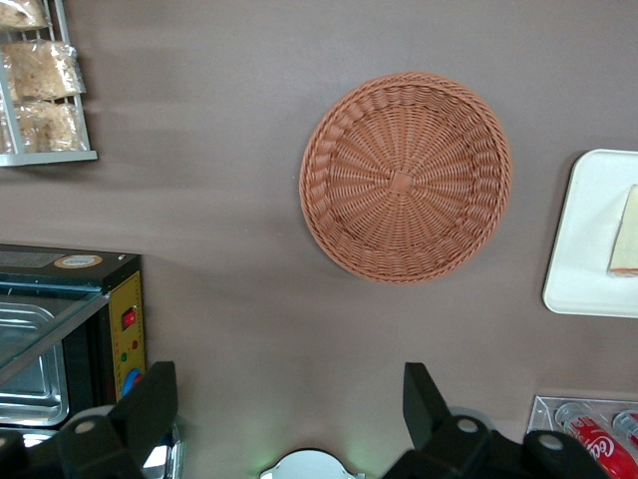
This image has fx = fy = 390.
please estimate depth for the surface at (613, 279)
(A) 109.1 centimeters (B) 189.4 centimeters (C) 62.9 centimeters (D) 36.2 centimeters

(C)

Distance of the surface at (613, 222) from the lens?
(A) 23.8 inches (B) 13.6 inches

(A)

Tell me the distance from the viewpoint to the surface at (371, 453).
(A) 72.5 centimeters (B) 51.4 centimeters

(A)

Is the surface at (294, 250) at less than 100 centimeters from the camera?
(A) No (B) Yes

(B)

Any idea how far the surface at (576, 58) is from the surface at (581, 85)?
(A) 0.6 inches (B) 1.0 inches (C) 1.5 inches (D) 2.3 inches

(C)

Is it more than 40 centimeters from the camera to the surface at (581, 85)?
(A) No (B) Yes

(B)

